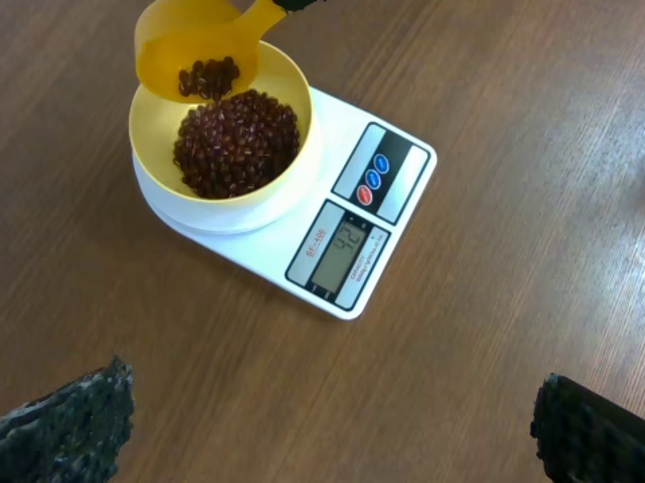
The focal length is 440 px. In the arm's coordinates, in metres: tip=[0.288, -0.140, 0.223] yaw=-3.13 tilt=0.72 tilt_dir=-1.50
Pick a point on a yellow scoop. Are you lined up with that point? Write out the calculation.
Yellow scoop: at (188, 31)
Where the gripper would land, going straight down: (356, 370)
Offset right in the picture ≈ -0.080 m
Offset up in the picture ≈ 0.164 m
Picture right, in the arm's axes = (cos(yaw), sin(yaw)) = (cos(-3.13), sin(-3.13)) = (-1.000, -0.012)
Picture up, in the arm's axes = (-sin(yaw), cos(yaw)) = (0.012, -1.000)
Move = offset right × picture right + offset up × picture up = -0.080 × (-1.000, -0.012) + 0.164 × (0.012, -1.000) = (0.082, -0.163) m
Goal = tip + move = (0.288, -0.140) + (0.082, -0.163) = (0.370, -0.303) m
Distance to move = √(0.082² + (-0.163)²) = 0.182 m
Lined up (within 0.02 m)? 0.182 ≥ 0.02, so no
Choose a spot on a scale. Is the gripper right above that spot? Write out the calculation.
Scale: at (320, 250)
Where the gripper would land, going straight down: (356, 370)
Offset right in the picture ≈ -0.026 m
Offset up in the picture ≈ 0.086 m
Picture right, in the arm's axes = (cos(yaw), sin(yaw)) = (cos(-3.13), sin(-3.13)) = (-1.000, -0.012)
Picture up, in the arm's axes = (-sin(yaw), cos(yaw)) = (0.012, -1.000)
Move = offset right × picture right + offset up × picture up = -0.026 × (-1.000, -0.012) + 0.086 × (0.012, -1.000) = (0.027, -0.086) m
Goal = tip + move = (0.288, -0.140) + (0.027, -0.086) = (0.315, -0.226) m
Distance to move = √(0.027² + (-0.086)²) = 0.090 m
Lined up (within 0.02 m)? 0.090 ≥ 0.02, so no
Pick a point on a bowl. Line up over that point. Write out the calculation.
Bowl: at (156, 116)
Where the gripper would land, going straight down: (356, 370)
Offset right in the picture ≈ -0.137 m
Offset up in the picture ≈ 0.170 m
Picture right, in the arm's axes = (cos(yaw), sin(yaw)) = (cos(-3.13), sin(-3.13)) = (-1.000, -0.012)
Picture up, in the arm's axes = (-sin(yaw), cos(yaw)) = (0.012, -1.000)
Move = offset right × picture right + offset up × picture up = -0.137 × (-1.000, -0.012) + 0.170 × (0.012, -1.000) = (0.139, -0.168) m
Goal = tip + move = (0.288, -0.140) + (0.139, -0.168) = (0.427, -0.308) m
Distance to move = √(0.139² + (-0.168)²) = 0.218 m
Lined up before moving (within 0.02 m)? 0.218 ≥ 0.02, so no
